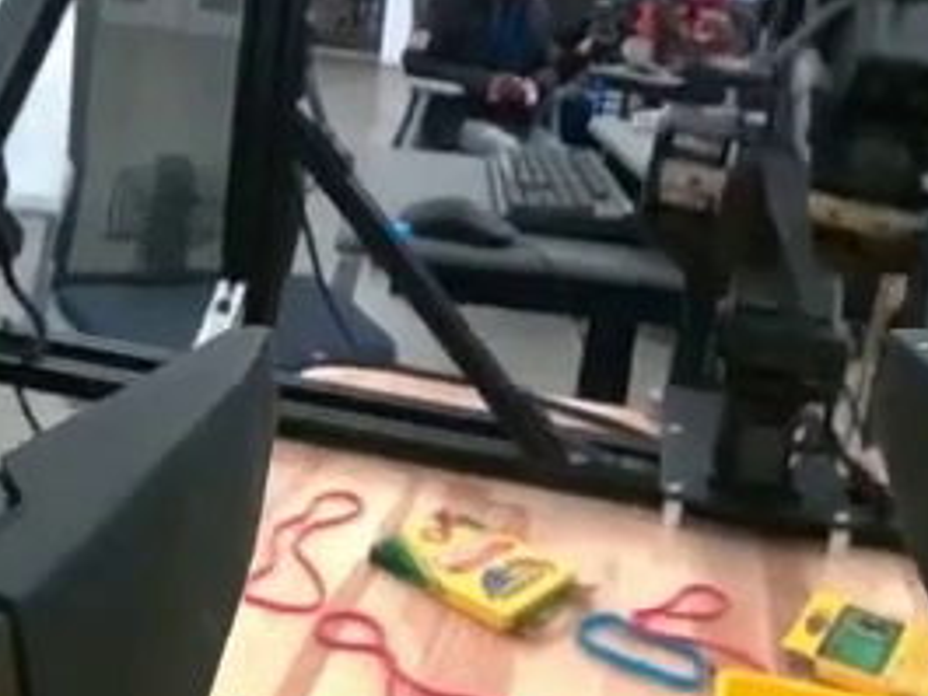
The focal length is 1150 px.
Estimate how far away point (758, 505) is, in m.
0.741
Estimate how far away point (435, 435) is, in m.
0.808
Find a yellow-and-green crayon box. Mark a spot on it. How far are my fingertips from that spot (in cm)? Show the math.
Where the fingertips would meet: at (580, 374), depth ≈ 10.9 cm
Yellow-and-green crayon box: at (495, 578), depth ≈ 63.1 cm
Ahead = object depth - fingertip depth = 63.1 - 10.9 = 52.2 cm
Right of the fingertips ≈ 0.4 cm
Down from the fingertips ≈ 20.2 cm
Distance = √(ahead² + right² + down²) = √(52.2² + 0.4² + 20.2²) = 56.0 cm
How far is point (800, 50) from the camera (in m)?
0.510
